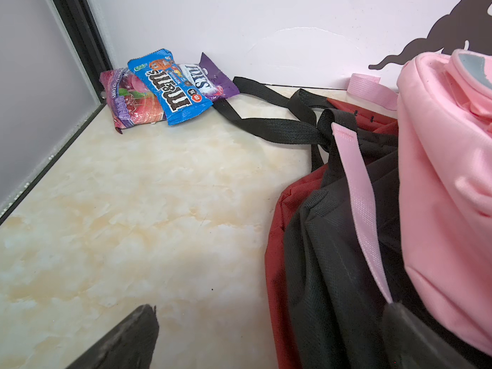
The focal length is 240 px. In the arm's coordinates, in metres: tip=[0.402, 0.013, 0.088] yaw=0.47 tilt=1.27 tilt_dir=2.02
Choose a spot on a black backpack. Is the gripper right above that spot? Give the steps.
Black backpack: pixel (329, 256)
Spot straight below the gripper: (260, 364)
Offset right in the picture ≈ 0.034 m
Offset up in the picture ≈ 0.032 m
Picture right, in the arm's axes = (cos(yaw), sin(yaw)) = (cos(0.47), sin(0.47)) = (0.892, 0.453)
Picture up, in the arm's axes = (-sin(yaw), cos(yaw)) = (-0.453, 0.892)
Move = offset right · picture right + offset up · picture up = 0.034 · (0.892, 0.453) + 0.032 · (-0.453, 0.892) = (0.016, 0.044) m
New position = tip + move = (0.402, 0.013) + (0.016, 0.044) = (0.418, 0.057) m
Distance to move = √(0.016² + 0.044²) = 0.047 m
Lined up (within 0.02 m)? 0.047 ≥ 0.02, so no
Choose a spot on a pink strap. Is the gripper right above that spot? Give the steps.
Pink strap: pixel (360, 208)
Spot straight below the gripper: (260, 364)
Offset right in the picture ≈ 0.060 m
Offset up in the picture ≈ 0.064 m
Picture right, in the arm's axes = (cos(yaw), sin(yaw)) = (cos(0.47), sin(0.47)) = (0.892, 0.453)
Picture up, in the arm's axes = (-sin(yaw), cos(yaw)) = (-0.453, 0.892)
Move = offset right · picture right + offset up · picture up = 0.060 · (0.892, 0.453) + 0.064 · (-0.453, 0.892) = (0.025, 0.084) m
New position = tip + move = (0.402, 0.013) + (0.025, 0.084) = (0.427, 0.097) m
Distance to move = √(0.025² + 0.084²) = 0.088 m
Lined up (within 0.02 m)? 0.088 ≥ 0.02, so no
